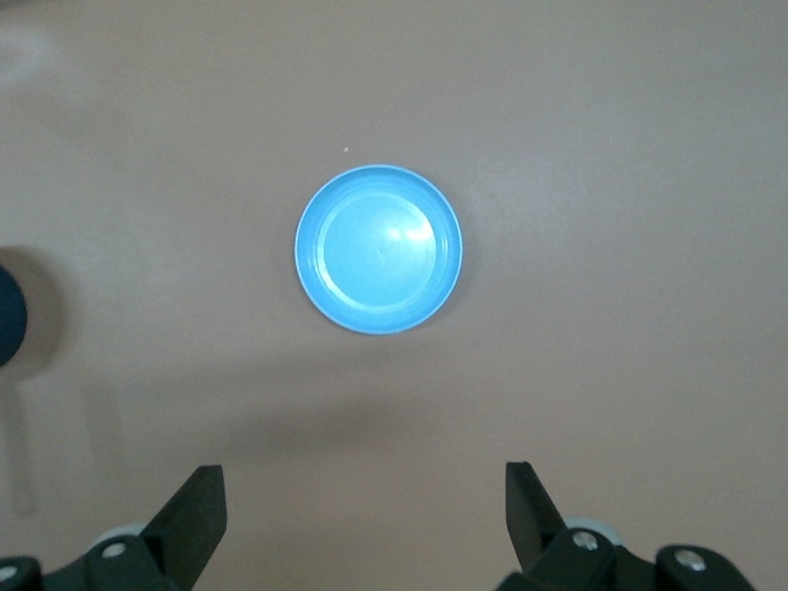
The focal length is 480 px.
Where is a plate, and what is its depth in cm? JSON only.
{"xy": [378, 237], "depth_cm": 57.1}
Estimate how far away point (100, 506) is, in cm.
61.7
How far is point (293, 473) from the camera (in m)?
0.601
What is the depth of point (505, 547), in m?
0.590
